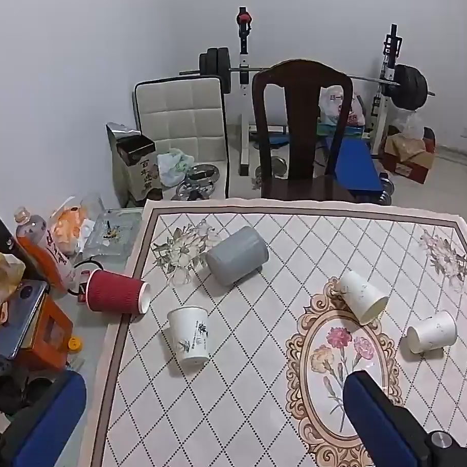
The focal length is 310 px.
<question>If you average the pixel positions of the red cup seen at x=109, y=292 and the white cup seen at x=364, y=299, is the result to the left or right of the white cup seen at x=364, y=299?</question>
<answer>Left.</answer>
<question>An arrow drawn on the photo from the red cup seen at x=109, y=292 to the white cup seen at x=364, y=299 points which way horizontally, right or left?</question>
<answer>Right.</answer>
